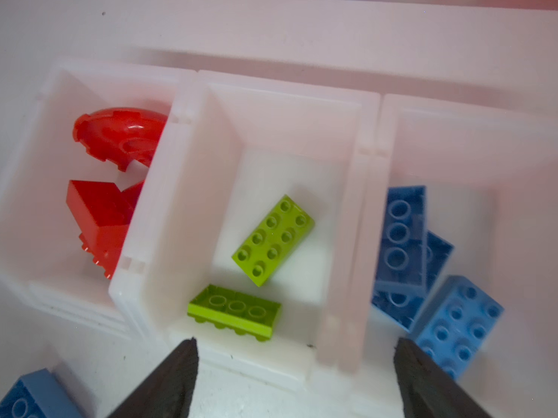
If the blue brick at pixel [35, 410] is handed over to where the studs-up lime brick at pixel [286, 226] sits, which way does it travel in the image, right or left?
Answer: Right
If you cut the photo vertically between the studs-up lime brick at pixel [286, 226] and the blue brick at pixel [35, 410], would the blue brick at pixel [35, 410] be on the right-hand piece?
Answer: No
